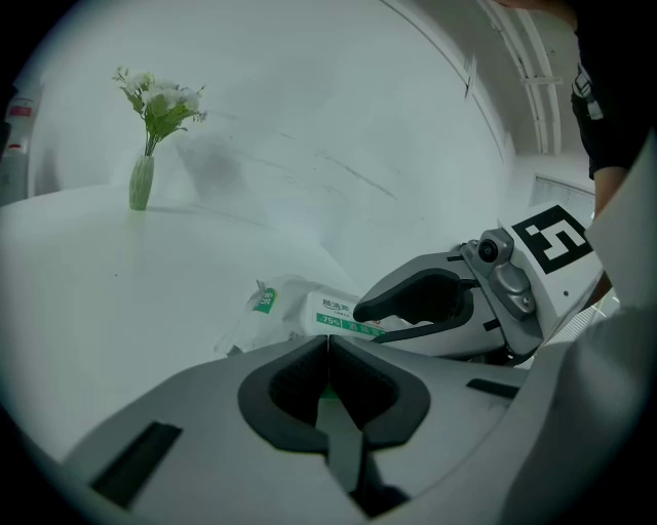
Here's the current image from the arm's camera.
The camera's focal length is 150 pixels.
depth of the spot at pixel <372, 215> (m)	0.729
the spot at pixel <374, 369> or the spot at pixel <301, 220> farther away	spot at pixel <301, 220>
the spot at pixel <216, 278> camera range (m)	0.186
the spot at pixel <374, 369> → the spot at pixel <276, 149> length (m)	0.657
distance the spot at pixel <372, 215> to the spot at pixel <301, 220> (m)	0.347
point-to-point distance the spot at pixel <433, 353>–the spot at pixel <216, 278> (m)	0.248
